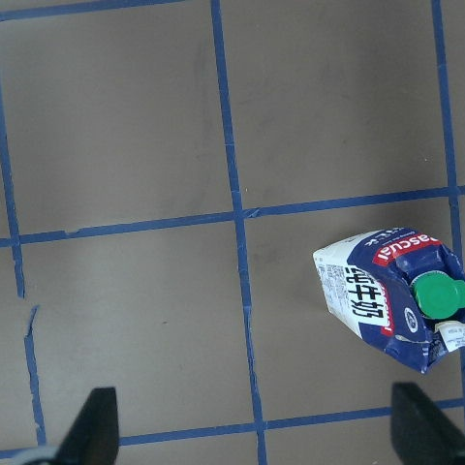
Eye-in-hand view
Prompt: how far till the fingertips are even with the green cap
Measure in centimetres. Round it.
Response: 14cm

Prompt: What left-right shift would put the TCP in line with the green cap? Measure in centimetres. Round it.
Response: 14cm to the right

